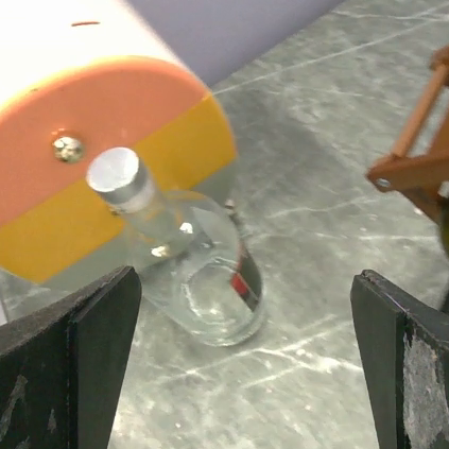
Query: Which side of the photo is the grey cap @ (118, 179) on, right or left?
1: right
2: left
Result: 2
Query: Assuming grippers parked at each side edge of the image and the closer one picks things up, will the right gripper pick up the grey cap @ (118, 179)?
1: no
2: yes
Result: 1
